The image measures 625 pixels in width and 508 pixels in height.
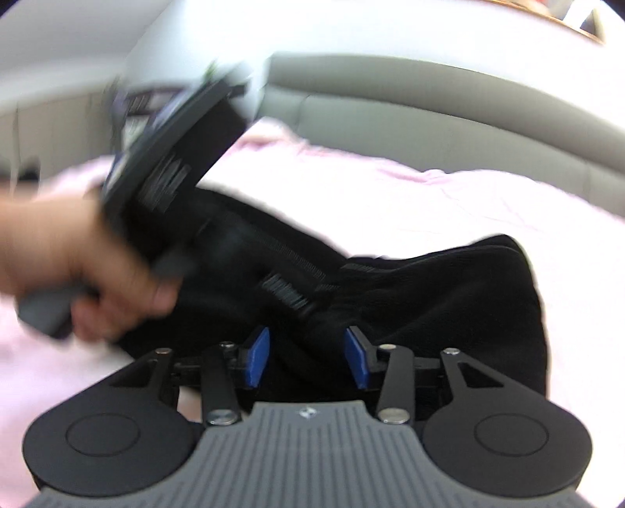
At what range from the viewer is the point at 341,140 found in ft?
3.693

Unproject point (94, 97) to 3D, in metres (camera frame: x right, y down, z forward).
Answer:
(-2.279, -1.759, 2.092)

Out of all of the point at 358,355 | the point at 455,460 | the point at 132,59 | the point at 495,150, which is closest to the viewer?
the point at 455,460

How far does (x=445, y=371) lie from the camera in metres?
0.077

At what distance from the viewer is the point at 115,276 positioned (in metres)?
0.118

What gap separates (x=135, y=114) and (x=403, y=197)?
1.959 metres

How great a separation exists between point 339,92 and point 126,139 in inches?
61.12

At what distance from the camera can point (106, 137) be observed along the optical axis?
2.390 meters

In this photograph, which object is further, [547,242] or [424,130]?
[424,130]

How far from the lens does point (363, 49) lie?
1114 mm

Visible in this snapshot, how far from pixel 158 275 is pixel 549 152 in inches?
47.10

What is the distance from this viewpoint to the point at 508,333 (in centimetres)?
12.5

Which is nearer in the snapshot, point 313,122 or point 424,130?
point 424,130

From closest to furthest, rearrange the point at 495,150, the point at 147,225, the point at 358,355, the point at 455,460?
the point at 455,460, the point at 358,355, the point at 147,225, the point at 495,150

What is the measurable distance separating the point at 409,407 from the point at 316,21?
5.634 feet

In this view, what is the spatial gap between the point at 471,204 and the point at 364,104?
0.697 metres

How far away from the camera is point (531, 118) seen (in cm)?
75.4

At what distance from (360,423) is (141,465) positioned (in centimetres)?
4.5

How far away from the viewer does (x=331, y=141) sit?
1.146 m

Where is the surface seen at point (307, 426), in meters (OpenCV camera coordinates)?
(0.000, 0.034, 0.054)

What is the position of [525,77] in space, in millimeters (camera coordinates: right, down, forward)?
(900, -768, 773)

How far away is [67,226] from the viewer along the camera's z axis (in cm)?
10.3
